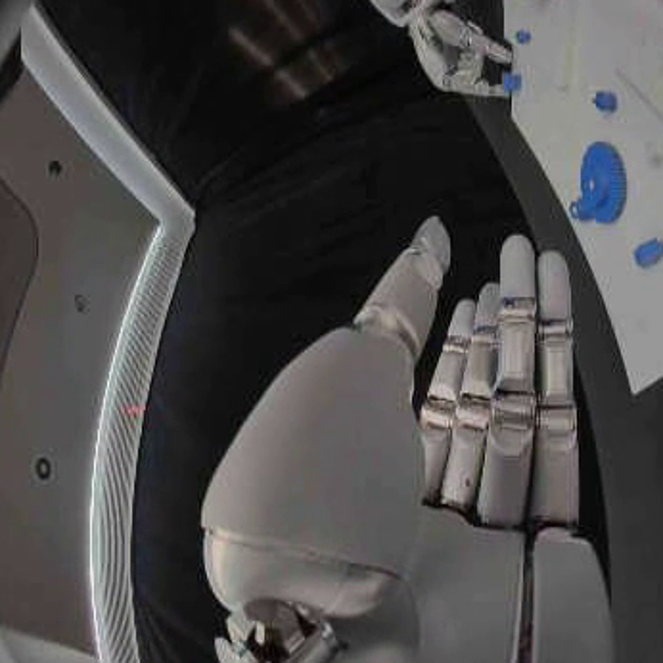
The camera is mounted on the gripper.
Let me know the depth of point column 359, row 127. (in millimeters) Approximately 1157 millimeters.
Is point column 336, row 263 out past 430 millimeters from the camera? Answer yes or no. Yes.
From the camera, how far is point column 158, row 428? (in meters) Its depth is about 1.107 meters.
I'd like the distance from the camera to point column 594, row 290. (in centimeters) The camera is 16.8 centimeters from point column 594, row 290.
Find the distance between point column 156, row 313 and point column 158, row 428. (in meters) roughly 0.586 meters
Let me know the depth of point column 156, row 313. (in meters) Its depth is about 1.424 meters.
